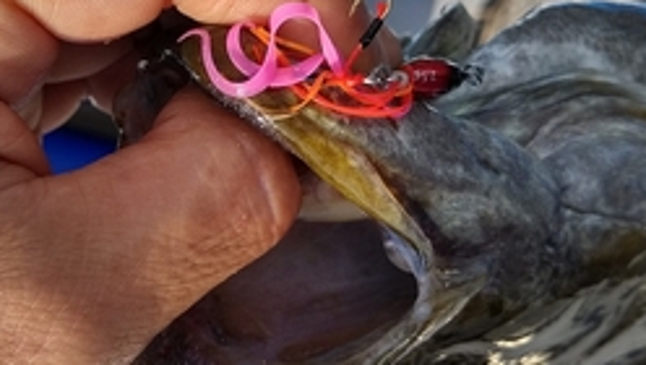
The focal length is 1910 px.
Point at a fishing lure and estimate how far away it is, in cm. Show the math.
Pixel: (326, 66)
Endpoints: (181, 37), (477, 76)
Size in the image = √((477 − 181)² + (76 − 37)²) = 299 px
Real size ≈ 6.3 cm
Distance = focal length × real size ÷ size in the image = 1910 × 6.3 ÷ 299 = 40.2 cm
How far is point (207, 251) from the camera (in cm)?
41.3
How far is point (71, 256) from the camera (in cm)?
40.1
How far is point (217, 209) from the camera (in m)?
0.41
